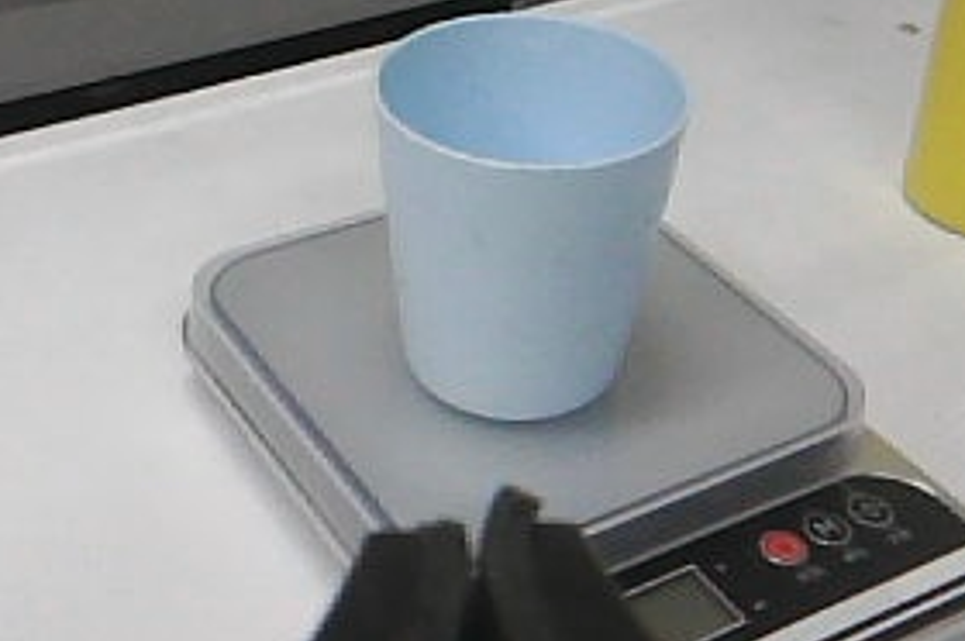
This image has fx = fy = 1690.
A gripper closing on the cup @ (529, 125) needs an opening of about 65 mm.
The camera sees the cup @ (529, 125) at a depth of 445 mm.
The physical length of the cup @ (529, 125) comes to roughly 103 mm.
